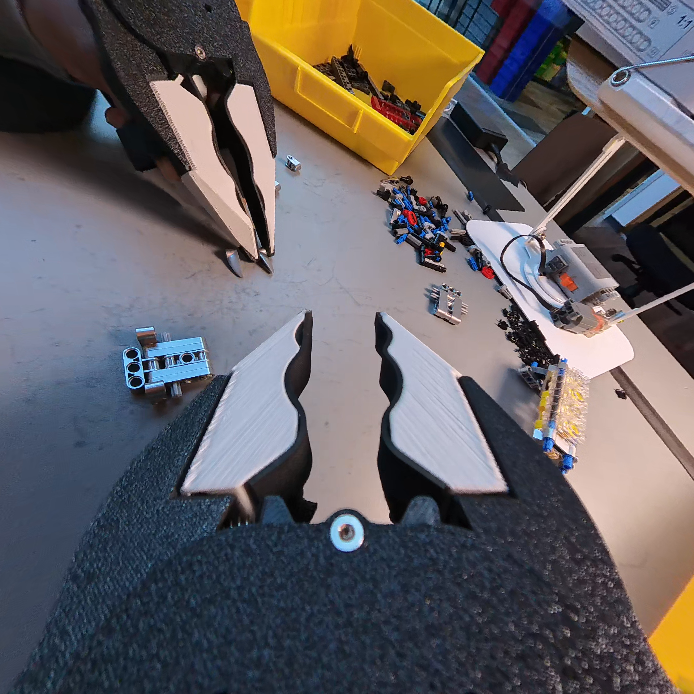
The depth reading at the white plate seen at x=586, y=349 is 32cm.
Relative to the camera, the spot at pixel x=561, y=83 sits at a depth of 467cm.
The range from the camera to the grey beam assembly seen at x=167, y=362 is 16cm.
